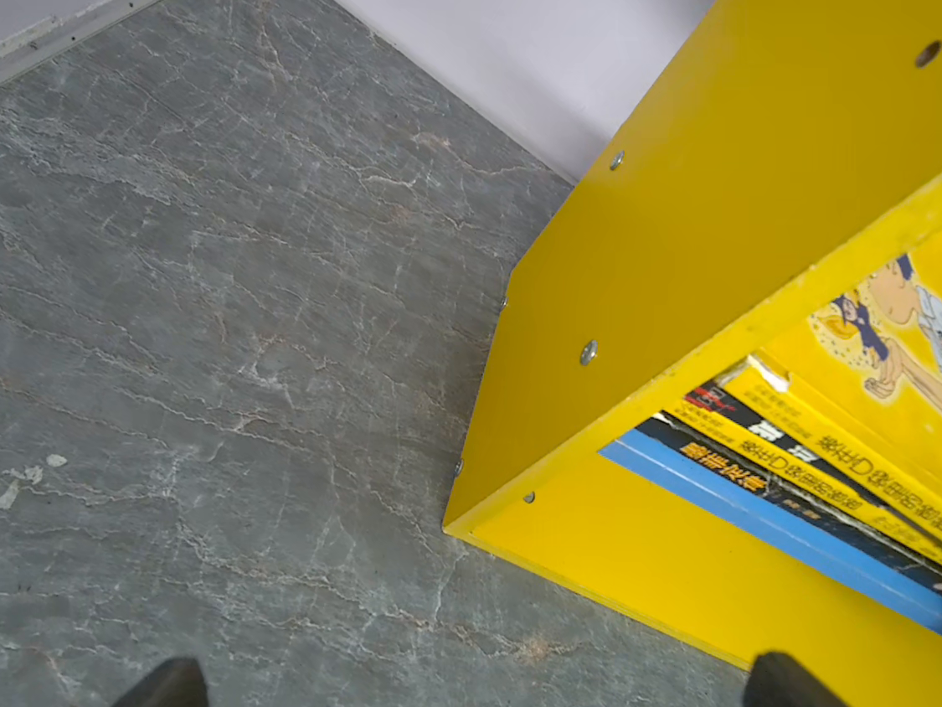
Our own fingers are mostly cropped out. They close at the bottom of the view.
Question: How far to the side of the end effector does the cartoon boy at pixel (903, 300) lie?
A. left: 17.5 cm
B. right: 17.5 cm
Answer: B

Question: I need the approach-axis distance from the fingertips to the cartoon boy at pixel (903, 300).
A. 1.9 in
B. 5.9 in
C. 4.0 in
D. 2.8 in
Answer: B

